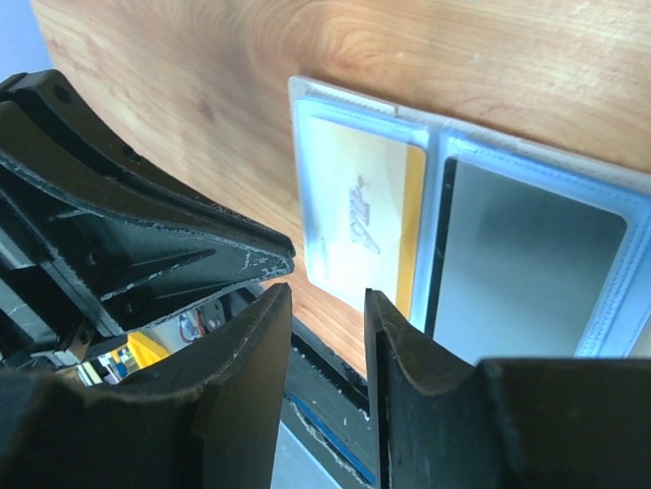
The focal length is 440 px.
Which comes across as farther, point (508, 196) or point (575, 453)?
point (508, 196)

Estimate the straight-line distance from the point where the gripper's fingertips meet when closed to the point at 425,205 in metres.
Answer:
0.046

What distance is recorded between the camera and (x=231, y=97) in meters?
0.236

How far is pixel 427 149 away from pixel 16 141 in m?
0.131

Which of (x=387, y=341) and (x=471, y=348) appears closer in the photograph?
(x=387, y=341)

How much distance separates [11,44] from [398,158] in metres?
0.570

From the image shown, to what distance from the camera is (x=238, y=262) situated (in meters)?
0.191

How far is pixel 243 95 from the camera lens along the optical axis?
22.6cm

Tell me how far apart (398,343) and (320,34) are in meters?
0.128

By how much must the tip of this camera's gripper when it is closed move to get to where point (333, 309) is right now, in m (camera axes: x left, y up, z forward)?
(-0.004, -0.020, 0.100)

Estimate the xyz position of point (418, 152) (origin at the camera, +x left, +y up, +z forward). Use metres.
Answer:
(-0.031, 0.030, 0.142)

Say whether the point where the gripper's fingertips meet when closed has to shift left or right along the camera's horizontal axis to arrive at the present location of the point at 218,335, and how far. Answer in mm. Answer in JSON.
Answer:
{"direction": "left", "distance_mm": 25}

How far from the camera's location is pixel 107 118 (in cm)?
42.4

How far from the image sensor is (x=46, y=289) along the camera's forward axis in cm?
17.3

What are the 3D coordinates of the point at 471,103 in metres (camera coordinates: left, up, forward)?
(-0.045, 0.043, 0.132)

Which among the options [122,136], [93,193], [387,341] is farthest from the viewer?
[122,136]

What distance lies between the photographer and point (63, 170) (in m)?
0.153

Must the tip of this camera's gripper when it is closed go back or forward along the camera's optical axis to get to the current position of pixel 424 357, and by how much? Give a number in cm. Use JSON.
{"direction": "back", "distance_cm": 6.5}

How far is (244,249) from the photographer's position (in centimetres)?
18.7

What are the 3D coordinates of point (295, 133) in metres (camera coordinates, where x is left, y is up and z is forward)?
(0.013, 0.048, 0.190)

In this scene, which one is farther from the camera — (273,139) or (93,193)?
(273,139)

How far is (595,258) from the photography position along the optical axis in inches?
4.48

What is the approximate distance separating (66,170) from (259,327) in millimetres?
100

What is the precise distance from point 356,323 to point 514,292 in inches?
4.39

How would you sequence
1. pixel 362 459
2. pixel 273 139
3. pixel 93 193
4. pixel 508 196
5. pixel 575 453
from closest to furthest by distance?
pixel 575 453, pixel 508 196, pixel 93 193, pixel 273 139, pixel 362 459

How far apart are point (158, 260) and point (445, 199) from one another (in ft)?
0.393

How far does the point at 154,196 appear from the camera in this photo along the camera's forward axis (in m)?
0.181
